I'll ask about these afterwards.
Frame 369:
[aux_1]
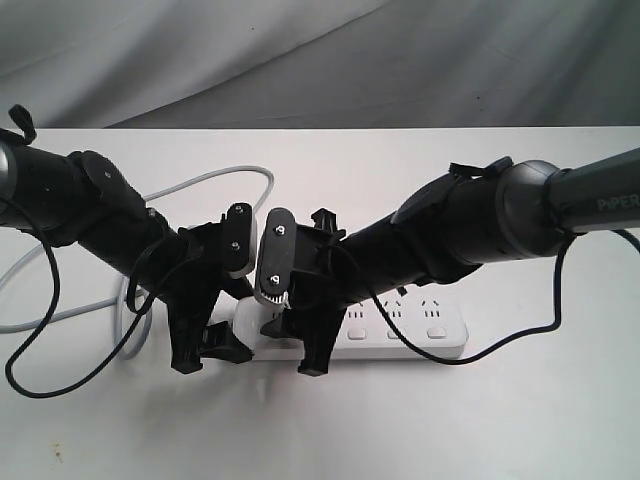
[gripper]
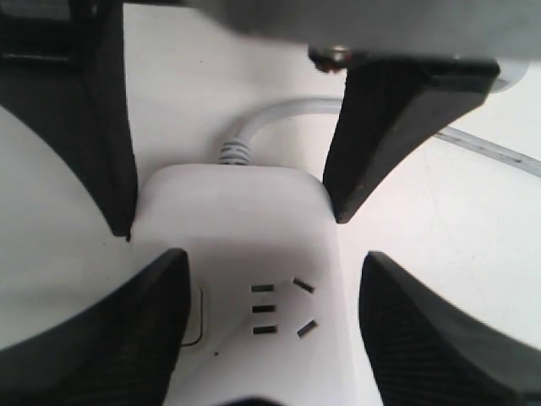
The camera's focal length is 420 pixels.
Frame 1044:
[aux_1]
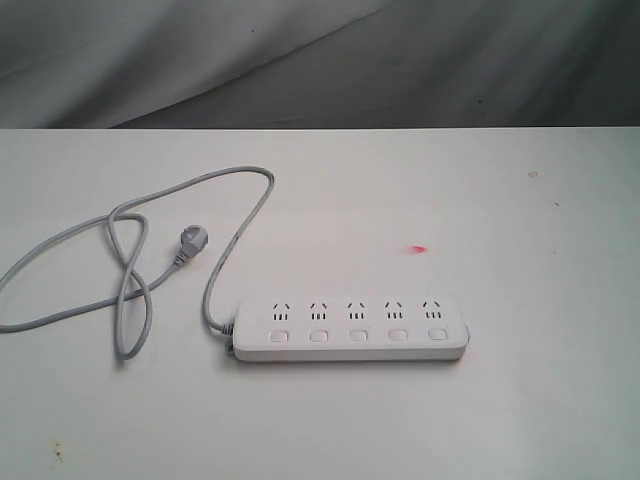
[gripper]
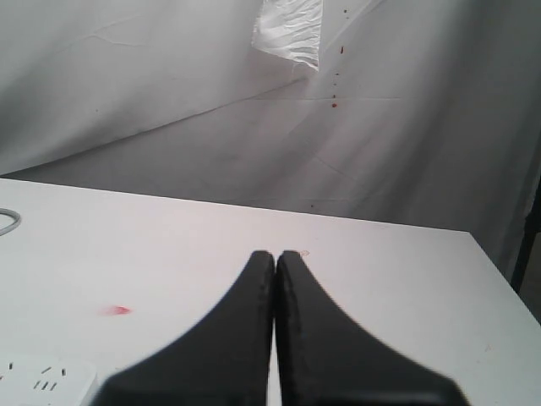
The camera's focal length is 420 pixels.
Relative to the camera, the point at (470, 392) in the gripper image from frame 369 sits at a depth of 59 millimetres.
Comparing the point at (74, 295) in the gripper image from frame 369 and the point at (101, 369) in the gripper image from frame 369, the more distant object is the point at (74, 295) in the gripper image from frame 369.
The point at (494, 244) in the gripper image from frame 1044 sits 1144 millimetres from the camera.
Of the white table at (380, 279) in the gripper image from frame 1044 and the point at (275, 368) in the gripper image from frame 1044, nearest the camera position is the point at (275, 368) in the gripper image from frame 1044.
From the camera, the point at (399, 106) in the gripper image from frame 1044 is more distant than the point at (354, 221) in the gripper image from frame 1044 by 280 millimetres.
